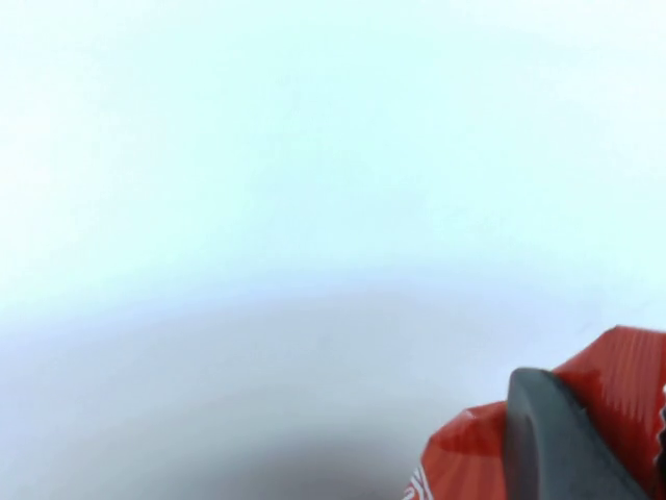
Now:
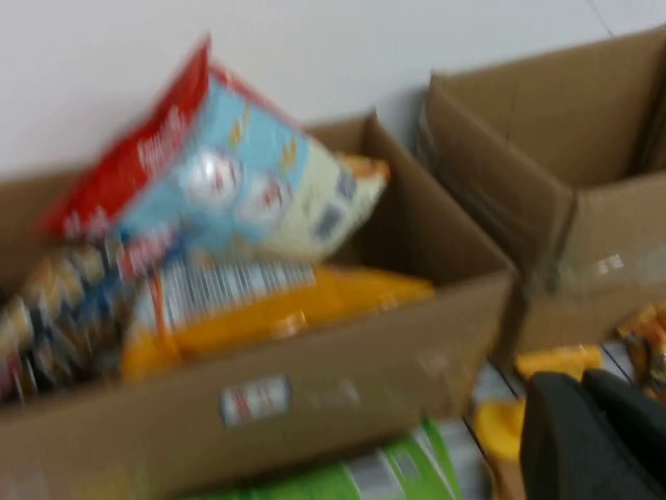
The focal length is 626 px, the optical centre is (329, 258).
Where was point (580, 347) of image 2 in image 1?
out of view
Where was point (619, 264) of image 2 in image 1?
out of view
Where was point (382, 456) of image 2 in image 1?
out of view
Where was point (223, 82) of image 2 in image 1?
out of view
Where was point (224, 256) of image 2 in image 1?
out of view
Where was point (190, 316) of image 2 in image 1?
out of view
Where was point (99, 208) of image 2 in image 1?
out of view
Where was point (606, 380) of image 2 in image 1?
on the gripper
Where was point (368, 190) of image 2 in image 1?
out of view
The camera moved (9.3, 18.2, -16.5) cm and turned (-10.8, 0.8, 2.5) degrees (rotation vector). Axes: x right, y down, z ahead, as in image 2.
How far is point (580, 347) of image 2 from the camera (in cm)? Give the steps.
In image 1: out of view, so can't triangulate
Depth by eye: about 51.3 cm
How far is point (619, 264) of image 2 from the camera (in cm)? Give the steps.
In image 1: out of view, so can't triangulate
Depth by eye: about 43.6 cm
